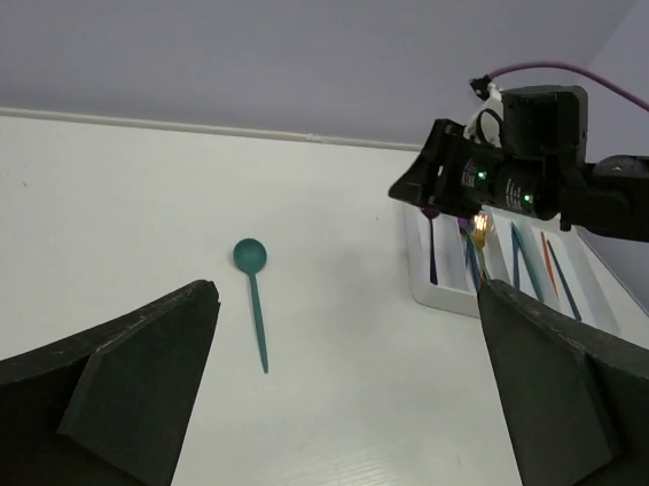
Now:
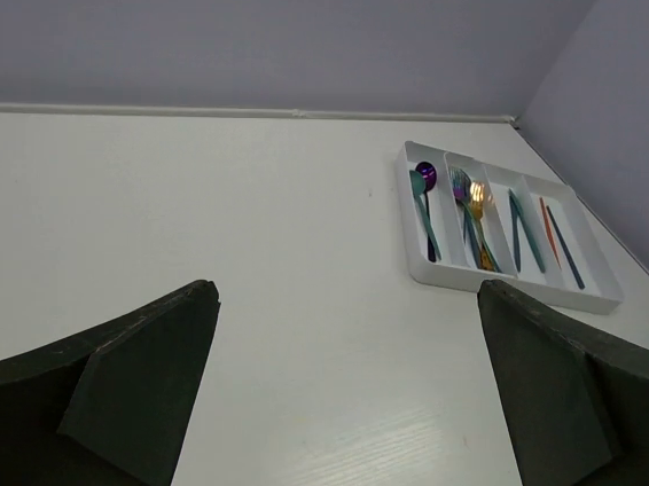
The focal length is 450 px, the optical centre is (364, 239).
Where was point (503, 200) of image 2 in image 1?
[506, 231]
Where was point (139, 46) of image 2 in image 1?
[169, 66]
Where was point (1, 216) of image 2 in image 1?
[29, 213]
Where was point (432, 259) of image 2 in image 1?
[434, 282]
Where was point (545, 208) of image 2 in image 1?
[545, 241]
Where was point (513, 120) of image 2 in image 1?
hidden
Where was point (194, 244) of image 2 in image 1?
[207, 252]
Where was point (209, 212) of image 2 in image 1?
[223, 223]
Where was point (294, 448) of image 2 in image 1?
[290, 453]
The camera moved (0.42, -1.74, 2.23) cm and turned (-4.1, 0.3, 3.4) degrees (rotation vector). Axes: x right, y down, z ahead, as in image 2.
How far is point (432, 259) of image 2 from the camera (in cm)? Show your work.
Same point in image 1: (434, 282)
Lens distortion: small
Without the rotation = (434, 282) rotated by (4.1, -0.3, -3.4) degrees = (433, 246)
Disparity in y = 246 - 259 = -13 px
Pixels from centre = 246 - 239 = 7 px
Depth = (focal length * move down - pixels from centre * move ahead) / disparity = (450 * (-1.74) - 7 * 2.23) / (-13) = (-783 - 15.61) / (-13) = -798.61 / (-13) = 61.4 cm
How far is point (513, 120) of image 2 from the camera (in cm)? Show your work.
Same point in image 1: hidden, so can't triangulate
Estimated depth: about 104.2 cm
